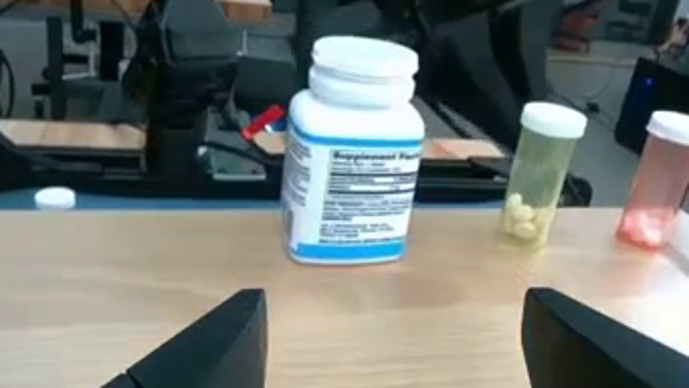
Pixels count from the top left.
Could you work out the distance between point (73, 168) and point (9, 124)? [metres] About 0.194 metres
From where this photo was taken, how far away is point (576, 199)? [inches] About 27.1 inches
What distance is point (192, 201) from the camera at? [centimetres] About 61.2 centimetres
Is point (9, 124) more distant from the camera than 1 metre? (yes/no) No
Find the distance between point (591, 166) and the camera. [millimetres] About 3310 millimetres
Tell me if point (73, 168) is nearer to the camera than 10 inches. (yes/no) No
